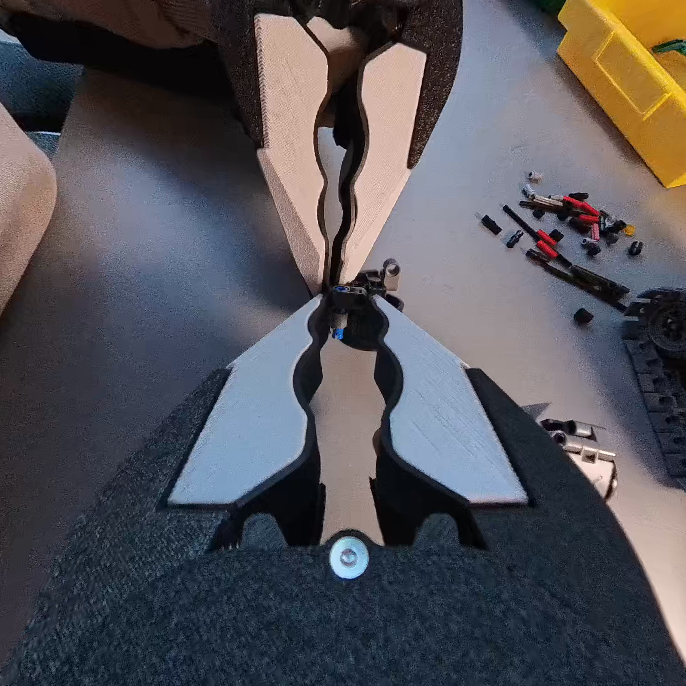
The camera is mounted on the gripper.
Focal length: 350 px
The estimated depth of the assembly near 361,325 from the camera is 152 mm.
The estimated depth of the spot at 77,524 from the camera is 146 mm.
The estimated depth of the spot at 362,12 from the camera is 127 mm.
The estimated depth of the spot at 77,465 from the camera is 153 mm.
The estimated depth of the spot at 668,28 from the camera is 368 mm.
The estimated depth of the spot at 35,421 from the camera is 156 mm.
